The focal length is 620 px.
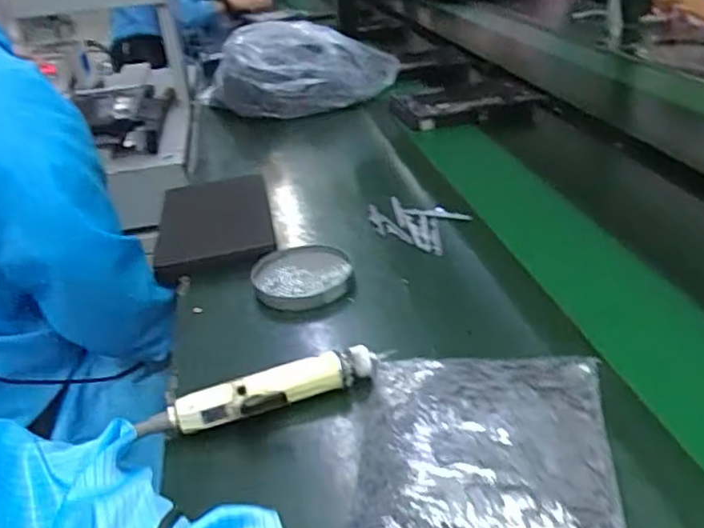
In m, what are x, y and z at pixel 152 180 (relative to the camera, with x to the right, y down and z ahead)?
(-0.402, -0.169, 1.254)

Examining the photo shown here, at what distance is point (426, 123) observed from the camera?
1169mm

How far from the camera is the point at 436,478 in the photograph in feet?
1.406

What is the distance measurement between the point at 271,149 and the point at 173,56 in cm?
104.7

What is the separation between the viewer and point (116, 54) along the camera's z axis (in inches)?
89.98

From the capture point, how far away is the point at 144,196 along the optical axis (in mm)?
1265

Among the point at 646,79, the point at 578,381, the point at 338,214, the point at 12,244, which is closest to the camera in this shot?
the point at 578,381

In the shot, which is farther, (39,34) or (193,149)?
(39,34)

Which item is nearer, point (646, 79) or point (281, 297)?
point (281, 297)

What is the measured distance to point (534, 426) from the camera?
1.519 feet

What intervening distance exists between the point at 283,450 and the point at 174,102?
1.205 metres

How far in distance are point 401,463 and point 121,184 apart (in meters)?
0.991

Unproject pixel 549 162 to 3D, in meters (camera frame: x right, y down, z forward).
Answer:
(0.377, -0.193, 1.184)

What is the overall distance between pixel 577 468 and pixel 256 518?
23.7cm

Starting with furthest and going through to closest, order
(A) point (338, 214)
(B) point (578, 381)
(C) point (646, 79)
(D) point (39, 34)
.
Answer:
(D) point (39, 34) → (C) point (646, 79) → (A) point (338, 214) → (B) point (578, 381)

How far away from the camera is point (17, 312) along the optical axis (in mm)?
700

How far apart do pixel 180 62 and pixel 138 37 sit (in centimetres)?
22.5

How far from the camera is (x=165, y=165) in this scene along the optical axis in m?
1.252

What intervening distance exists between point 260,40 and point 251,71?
63 millimetres

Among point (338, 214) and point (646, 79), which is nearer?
point (338, 214)

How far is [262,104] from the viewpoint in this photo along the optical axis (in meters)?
1.271

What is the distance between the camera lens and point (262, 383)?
539 mm

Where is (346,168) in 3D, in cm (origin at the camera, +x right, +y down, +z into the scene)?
(-1.1, -18.7, 121.7)
